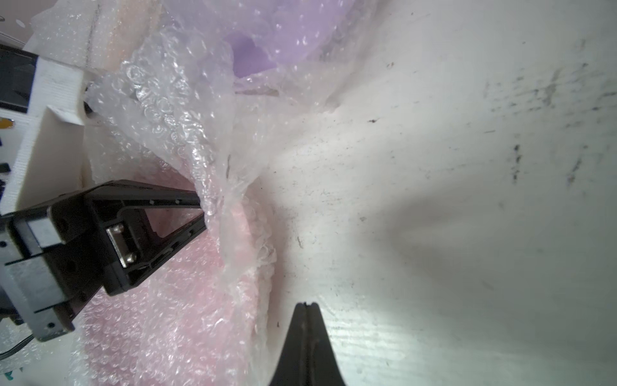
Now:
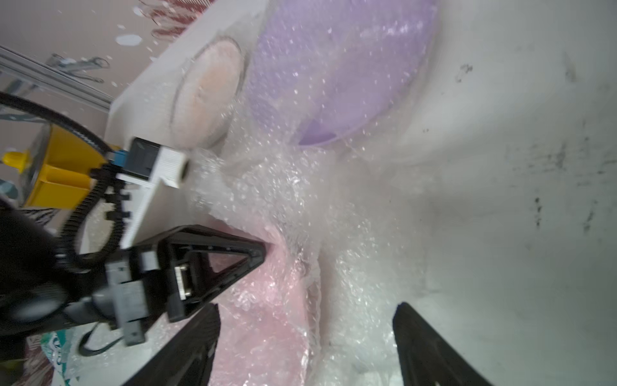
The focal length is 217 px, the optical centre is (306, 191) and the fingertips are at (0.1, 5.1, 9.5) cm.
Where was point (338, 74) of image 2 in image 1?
out of view
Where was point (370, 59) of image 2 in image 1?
out of view
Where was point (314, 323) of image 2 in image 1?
[263, 292]
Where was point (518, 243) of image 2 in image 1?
[491, 202]
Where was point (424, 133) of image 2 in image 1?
[388, 67]
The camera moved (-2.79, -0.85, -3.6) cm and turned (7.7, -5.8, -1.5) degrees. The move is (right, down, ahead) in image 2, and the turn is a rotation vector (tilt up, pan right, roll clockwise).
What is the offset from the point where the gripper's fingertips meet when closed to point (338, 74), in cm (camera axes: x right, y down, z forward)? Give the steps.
In image 1: out of view, so can't triangulate
Estimated depth ~ 19.4 cm
Right of the camera ~ 2.8 cm
Down from the camera ~ -9.7 cm
From the fingertips = (right, down, depth) - fingertips = (2.8, -9.7, 19.4) - (0.1, 5.1, 9.5) = (2.7, -14.8, 9.9) cm
Between the fingers? no
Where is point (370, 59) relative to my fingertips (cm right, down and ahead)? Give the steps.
In image 1: out of view, so can't triangulate
Estimated depth ~ 18.1 cm
Right of the camera ~ 5.3 cm
Down from the camera ~ -10.2 cm
From the fingertips = (right, down, depth) - fingertips = (5.3, -10.2, 18.1) - (0.1, 5.1, 9.5) = (5.2, -15.3, 8.6) cm
Between the fingers? no
